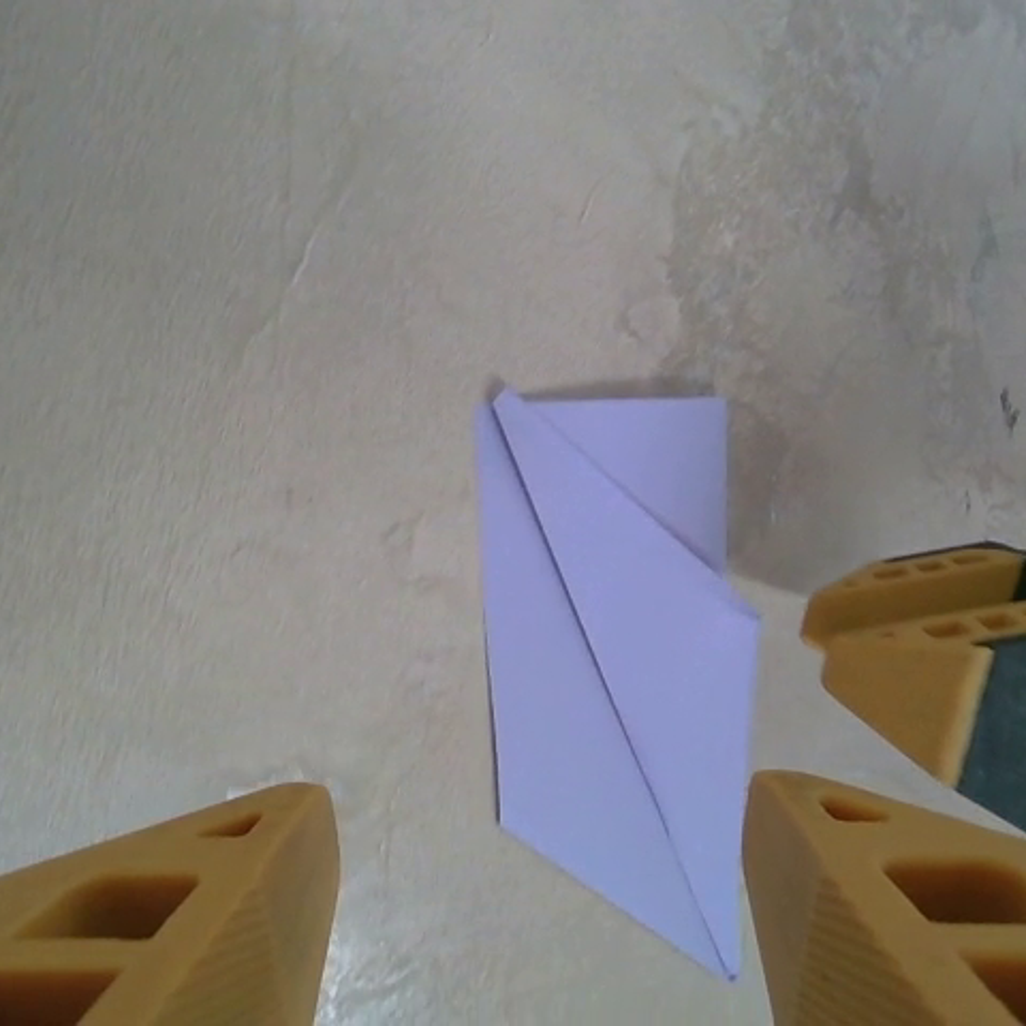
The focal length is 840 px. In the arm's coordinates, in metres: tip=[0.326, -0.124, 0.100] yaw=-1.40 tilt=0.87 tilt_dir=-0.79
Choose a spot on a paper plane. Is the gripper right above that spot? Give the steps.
Paper plane: at (610, 642)
Spot straight below the gripper: (213, 690)
Gap right in the picture: about 0.111 m
Gap up in the picture: about -0.002 m
Picture right, in the arm's axes = (cos(yaw), sin(yaw)) = (cos(-1.40), sin(-1.40)) = (0.170, -0.985)
Picture up, in the arm's axes = (-sin(yaw), cos(yaw)) = (0.985, 0.170)
Move = gap right * picture right + gap up * picture up = 0.111 * (0.170, -0.985) + (-0.002) * (0.985, 0.170) = (0.017, -0.110) m
Target = tip + move = (0.326, -0.124) + (0.017, -0.110) = (0.343, -0.234) m
Length of the move = sqrt(0.017^2 + (-0.110)^2) = 0.111 m
Lined up (within 0.02 m)? 0.111 >= 0.02, so no
